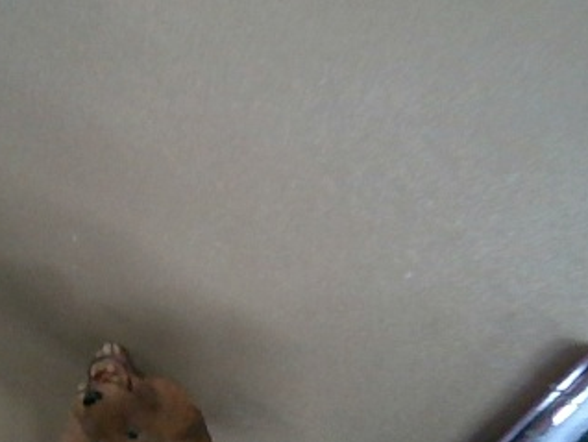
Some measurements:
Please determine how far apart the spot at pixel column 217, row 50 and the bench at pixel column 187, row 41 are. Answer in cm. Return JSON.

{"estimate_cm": 0.8}

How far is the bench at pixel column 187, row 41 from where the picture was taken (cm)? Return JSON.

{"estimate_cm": 18.4}

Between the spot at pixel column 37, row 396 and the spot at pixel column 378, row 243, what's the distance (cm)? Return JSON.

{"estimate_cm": 10.3}

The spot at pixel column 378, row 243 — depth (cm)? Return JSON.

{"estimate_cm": 19.8}

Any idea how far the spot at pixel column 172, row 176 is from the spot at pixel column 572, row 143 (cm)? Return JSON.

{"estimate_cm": 10.6}

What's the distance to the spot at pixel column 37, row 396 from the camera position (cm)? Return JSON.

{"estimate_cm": 19.1}

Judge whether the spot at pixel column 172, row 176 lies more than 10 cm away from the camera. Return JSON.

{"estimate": true}

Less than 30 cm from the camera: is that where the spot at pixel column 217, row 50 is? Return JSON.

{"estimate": true}

